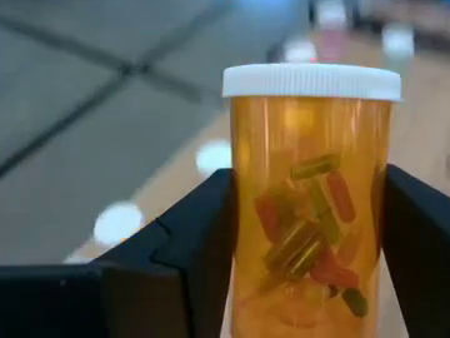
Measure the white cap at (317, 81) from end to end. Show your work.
Actual size ≈ 4.1 cm
Edges: (224, 79), (400, 83)
Size in the image = √((400 - 224)² + (83 - 79)²) = 176 px
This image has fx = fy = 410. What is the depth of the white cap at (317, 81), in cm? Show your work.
Distance = focal length · actual size / size in the image = 410 · 4.1 / 176 = 9.6 cm
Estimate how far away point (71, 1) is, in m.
2.79
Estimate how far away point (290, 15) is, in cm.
244.9
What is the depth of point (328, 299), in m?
0.09
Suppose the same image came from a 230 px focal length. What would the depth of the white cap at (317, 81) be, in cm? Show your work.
Distance = focal length · actual size / size in the image = 230 · 4.1 / 176 = 5.4 cm
